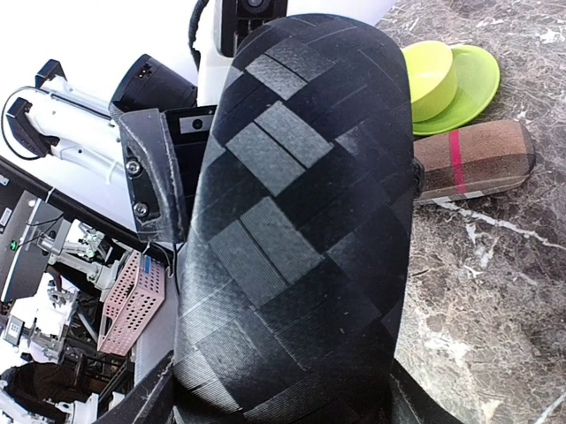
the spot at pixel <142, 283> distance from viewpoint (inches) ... 25.9
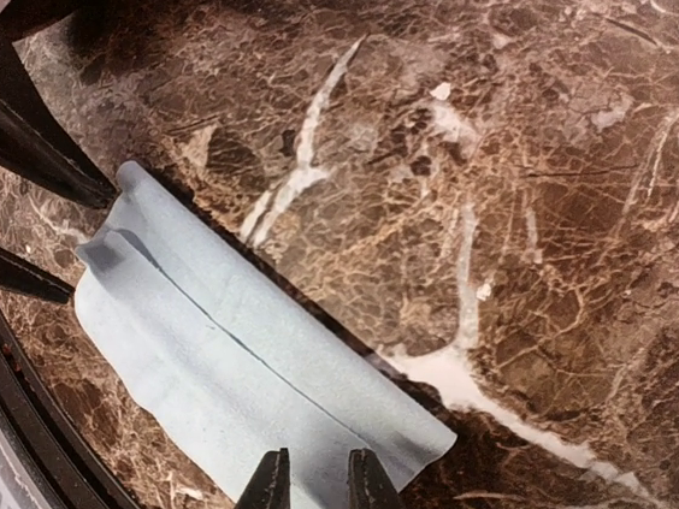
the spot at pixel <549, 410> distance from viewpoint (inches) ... 3.6
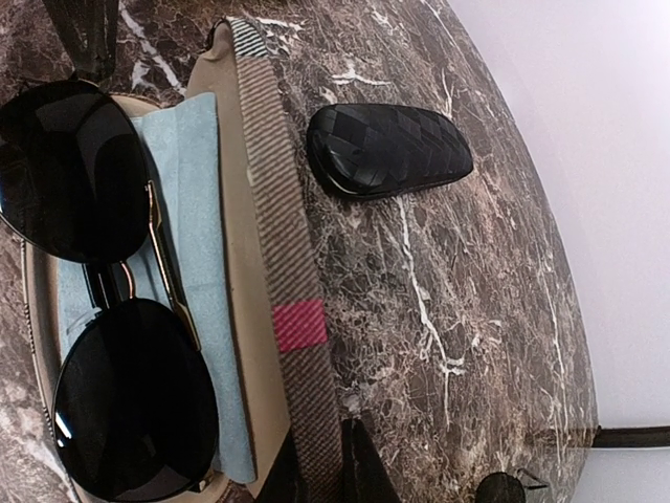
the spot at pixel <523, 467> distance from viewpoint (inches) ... 11.5
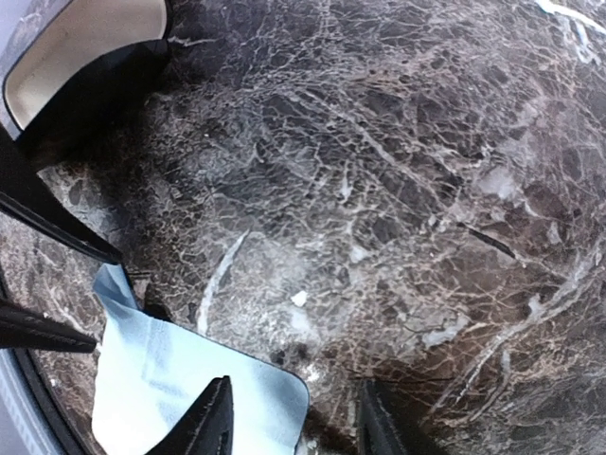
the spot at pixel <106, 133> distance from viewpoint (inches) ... 6.3
